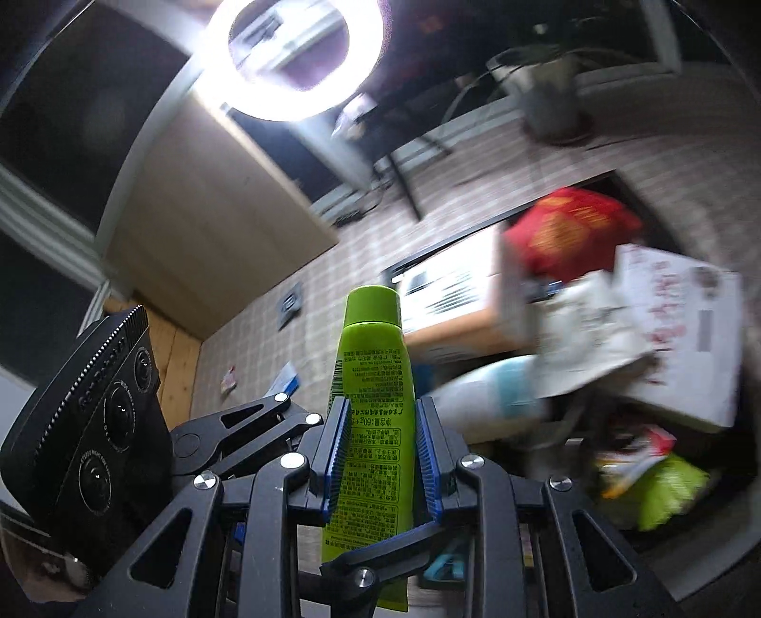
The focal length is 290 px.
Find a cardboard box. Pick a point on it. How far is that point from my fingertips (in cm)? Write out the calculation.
Where the fingertips would meet: pixel (382, 404), depth ≈ 12.9 cm
Cardboard box: pixel (463, 303), depth ≈ 18.5 cm
Forward = object depth − fingertip depth = 18.5 − 12.9 = 5.6 cm
Right of the fingertips ≈ 5.3 cm
Down from the fingertips ≈ -5.0 cm
Distance = √(forward² + right² + down²) = √(5.6² + 5.3² + (-5.0)²) = 9.2 cm
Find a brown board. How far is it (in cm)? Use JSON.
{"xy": [215, 226], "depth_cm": 49.2}
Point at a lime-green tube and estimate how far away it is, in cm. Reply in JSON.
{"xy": [374, 374], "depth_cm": 12.5}
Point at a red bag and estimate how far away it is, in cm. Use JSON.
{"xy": [569, 235], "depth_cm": 19.4}
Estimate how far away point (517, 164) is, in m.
0.362
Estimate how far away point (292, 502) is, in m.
0.064
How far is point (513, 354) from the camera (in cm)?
18.7
